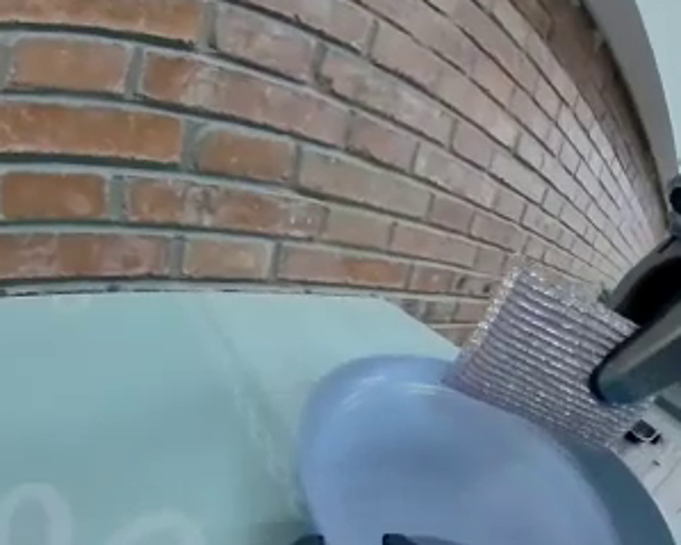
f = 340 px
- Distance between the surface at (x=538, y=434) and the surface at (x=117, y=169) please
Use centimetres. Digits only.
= 43.9
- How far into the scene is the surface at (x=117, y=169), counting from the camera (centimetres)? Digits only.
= 30.5
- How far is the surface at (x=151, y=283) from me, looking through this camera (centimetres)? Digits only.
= 35.3
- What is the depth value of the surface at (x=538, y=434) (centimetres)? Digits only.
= 22.7
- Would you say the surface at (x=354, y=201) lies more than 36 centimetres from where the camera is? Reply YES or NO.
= YES
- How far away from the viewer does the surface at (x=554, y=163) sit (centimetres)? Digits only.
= 72.0
